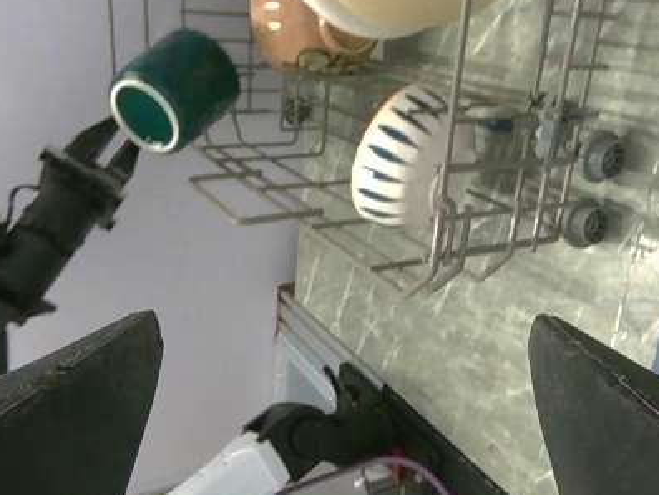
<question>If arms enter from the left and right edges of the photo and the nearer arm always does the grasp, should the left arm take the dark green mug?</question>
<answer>yes</answer>
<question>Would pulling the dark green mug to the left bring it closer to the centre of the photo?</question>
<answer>no</answer>
